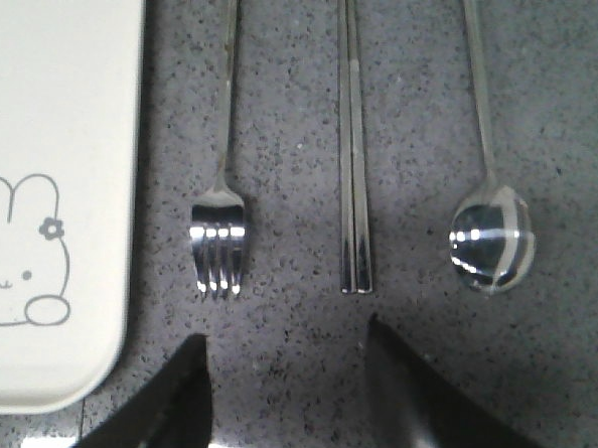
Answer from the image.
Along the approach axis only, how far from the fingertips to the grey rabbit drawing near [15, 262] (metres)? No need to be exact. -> Approx. 0.11 metres.
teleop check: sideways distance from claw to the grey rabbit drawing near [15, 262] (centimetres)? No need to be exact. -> Roughly 13 centimetres to the left for the grey rabbit drawing near [15, 262].
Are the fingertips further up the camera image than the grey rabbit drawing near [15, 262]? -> No.
